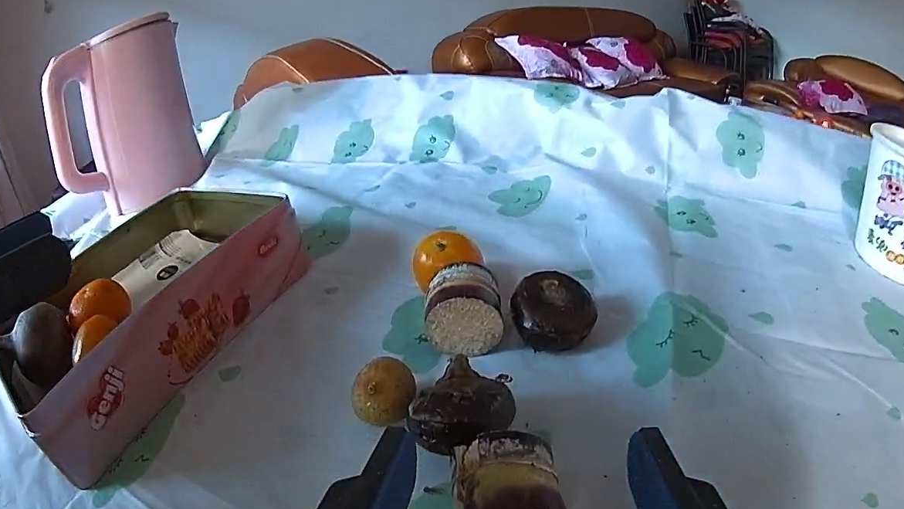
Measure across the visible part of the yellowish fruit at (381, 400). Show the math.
Physical span ≈ 2.7 cm
Edge pixels: (375, 425), (392, 358)
Span in pixels = √((392 - 375)² + (425 - 358)²) = 69 px
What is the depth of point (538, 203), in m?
0.340
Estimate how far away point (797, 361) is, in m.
0.201
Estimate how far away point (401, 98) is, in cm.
45.0
